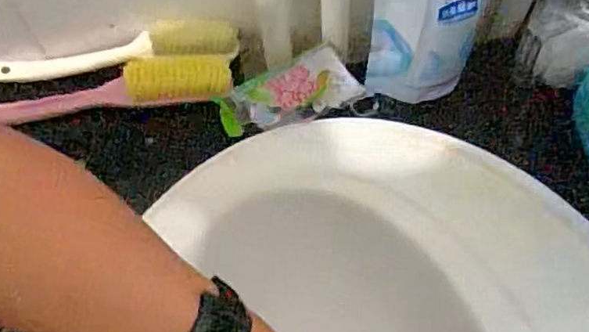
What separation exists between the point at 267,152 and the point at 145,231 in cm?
17.1

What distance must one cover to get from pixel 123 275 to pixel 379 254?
226mm

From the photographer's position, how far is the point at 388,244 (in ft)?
1.567

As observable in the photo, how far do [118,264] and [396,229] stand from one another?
23.0cm

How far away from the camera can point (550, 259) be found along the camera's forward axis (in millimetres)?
452

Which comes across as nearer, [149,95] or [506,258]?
[506,258]

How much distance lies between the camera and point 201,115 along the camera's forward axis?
1.682 ft

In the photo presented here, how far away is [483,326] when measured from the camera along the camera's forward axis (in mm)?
449

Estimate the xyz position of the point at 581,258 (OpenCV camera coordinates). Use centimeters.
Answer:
(21.0, 6.8, 44.8)

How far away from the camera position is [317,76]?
509 millimetres

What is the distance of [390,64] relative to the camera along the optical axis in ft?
1.585

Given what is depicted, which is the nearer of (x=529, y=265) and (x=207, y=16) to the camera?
(x=529, y=265)

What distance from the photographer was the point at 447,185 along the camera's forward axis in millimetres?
474

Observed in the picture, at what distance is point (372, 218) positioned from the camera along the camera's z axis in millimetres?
476

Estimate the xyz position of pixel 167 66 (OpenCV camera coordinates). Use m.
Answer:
(-0.108, -0.085, 0.514)

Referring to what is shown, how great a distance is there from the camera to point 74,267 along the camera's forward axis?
30.3cm

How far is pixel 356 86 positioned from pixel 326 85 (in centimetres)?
2.7

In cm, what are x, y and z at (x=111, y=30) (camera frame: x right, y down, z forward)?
(-15.8, -11.6, 51.8)

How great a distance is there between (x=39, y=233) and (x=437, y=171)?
29.7cm

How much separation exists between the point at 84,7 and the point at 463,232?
356 mm
